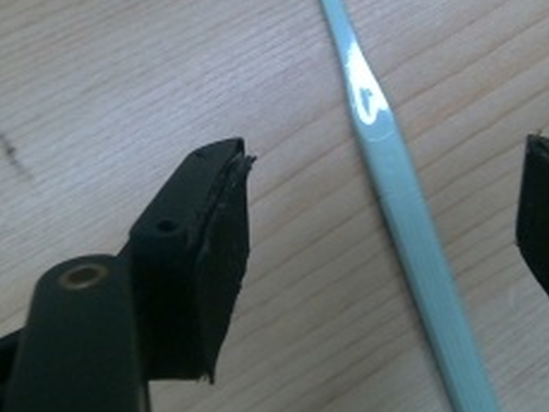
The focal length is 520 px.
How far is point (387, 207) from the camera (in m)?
0.156
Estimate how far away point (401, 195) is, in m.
0.156
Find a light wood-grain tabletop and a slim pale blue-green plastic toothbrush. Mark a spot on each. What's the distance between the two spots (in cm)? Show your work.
Light wood-grain tabletop: pixel (63, 3), depth: about 15.6 cm
Slim pale blue-green plastic toothbrush: pixel (387, 156), depth: about 15.5 cm
Difference in the image plane: about 10.8 cm
Depth difference = 15.6 - 15.5 = 0.1 cm
Straight-line distance = sqrt(difference in the image plane^2 + depth difference^2) = sqrt(10.8^2 + 0.1^2) = 10.8 cm
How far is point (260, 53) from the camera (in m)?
0.159
